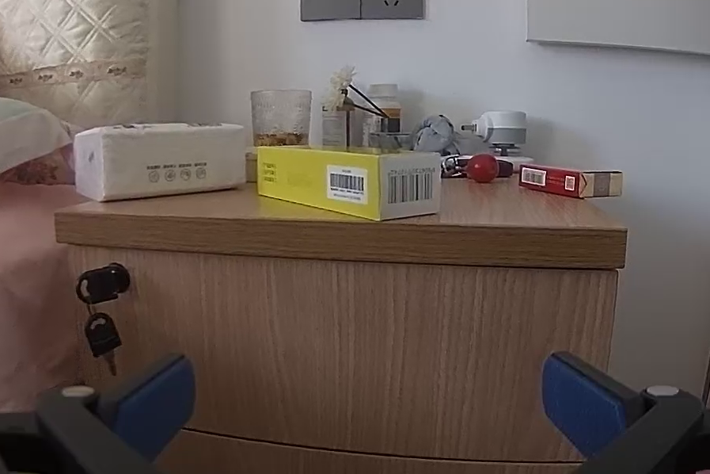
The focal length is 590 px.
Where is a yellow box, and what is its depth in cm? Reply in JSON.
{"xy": [370, 184], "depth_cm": 35.6}
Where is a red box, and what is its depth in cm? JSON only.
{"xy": [537, 177], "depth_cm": 50.7}
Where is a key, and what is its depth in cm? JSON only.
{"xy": [102, 334], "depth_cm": 39.1}
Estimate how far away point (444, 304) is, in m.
0.366
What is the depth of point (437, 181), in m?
0.378
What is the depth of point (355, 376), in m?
0.385
